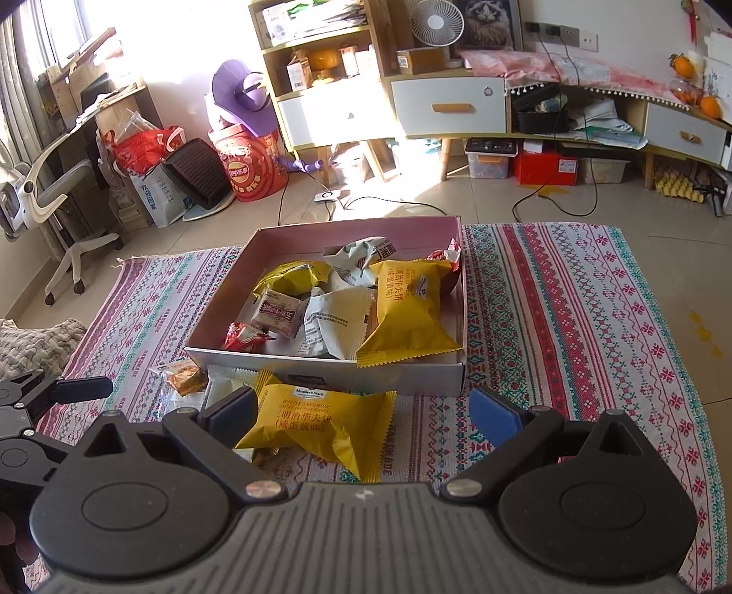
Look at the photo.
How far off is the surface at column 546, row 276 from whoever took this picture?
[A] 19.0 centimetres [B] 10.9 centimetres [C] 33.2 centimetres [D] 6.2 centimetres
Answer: C
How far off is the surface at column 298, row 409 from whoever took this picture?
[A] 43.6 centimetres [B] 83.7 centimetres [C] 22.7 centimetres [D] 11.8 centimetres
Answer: C
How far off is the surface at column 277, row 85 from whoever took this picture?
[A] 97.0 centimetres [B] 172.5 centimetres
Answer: A
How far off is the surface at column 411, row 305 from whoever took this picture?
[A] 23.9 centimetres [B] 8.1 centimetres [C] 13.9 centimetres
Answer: A
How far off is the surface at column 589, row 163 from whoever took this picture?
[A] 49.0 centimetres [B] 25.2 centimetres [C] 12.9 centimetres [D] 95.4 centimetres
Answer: D
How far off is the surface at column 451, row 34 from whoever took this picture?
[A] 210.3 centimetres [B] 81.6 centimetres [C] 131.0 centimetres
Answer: B
